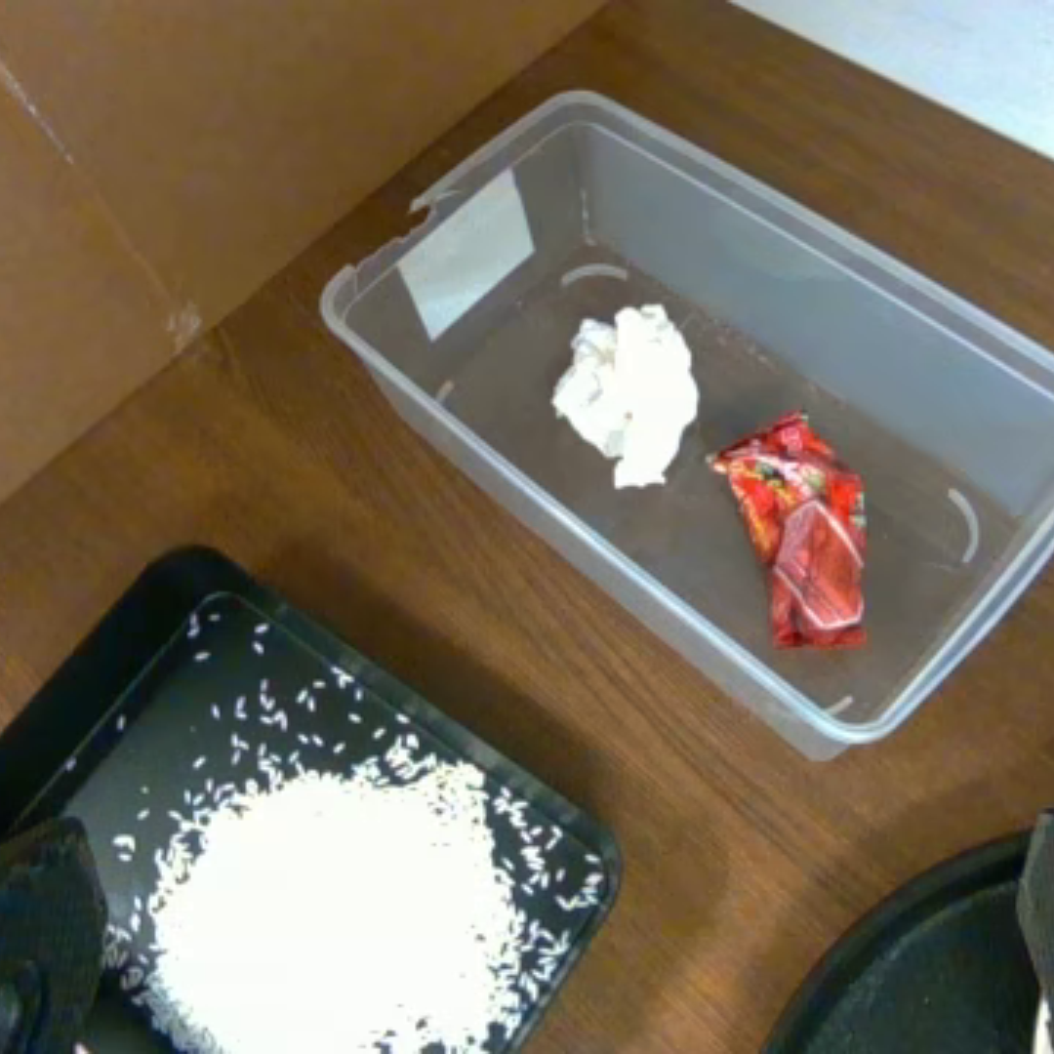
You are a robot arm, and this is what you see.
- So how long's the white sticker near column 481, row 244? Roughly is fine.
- 0.08 m
